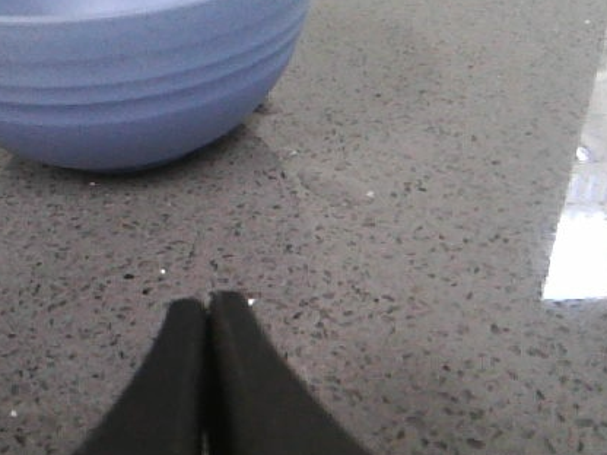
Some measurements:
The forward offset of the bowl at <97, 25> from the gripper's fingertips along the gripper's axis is 3 inches.
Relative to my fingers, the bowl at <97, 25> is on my left.
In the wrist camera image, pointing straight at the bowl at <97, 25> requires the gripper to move up.
